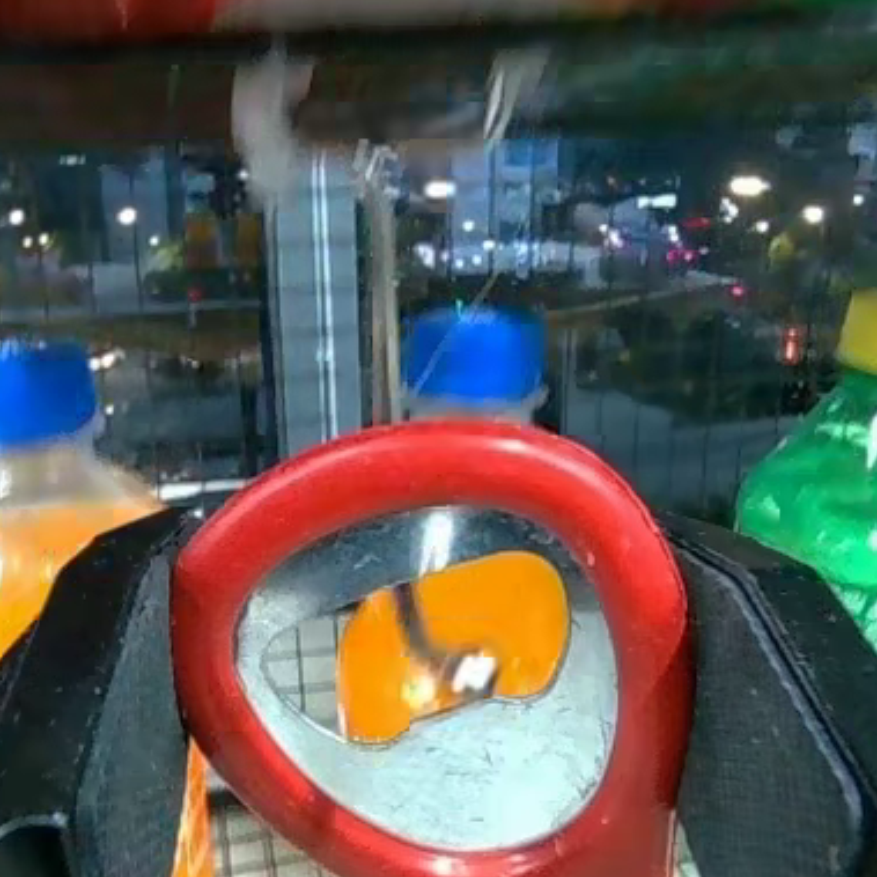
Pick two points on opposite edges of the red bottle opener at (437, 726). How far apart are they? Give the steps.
Actual span ≈ 4.5 cm
Opposite edges: (193, 733), (688, 720)
Span in the image = sqrt((688 - 193)^2 + (733 - 720)^2) = 495 px
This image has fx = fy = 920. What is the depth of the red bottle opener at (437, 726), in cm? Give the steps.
Depth = focal length * actual span / span in the image = 920 * 4.5 / 495 = 8.4 cm
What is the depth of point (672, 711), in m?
0.081
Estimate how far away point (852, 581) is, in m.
0.208
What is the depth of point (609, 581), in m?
0.080
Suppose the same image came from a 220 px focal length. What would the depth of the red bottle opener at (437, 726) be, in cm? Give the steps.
Depth = focal length * actual span / span in the image = 220 * 4.5 / 495 = 2.0 cm
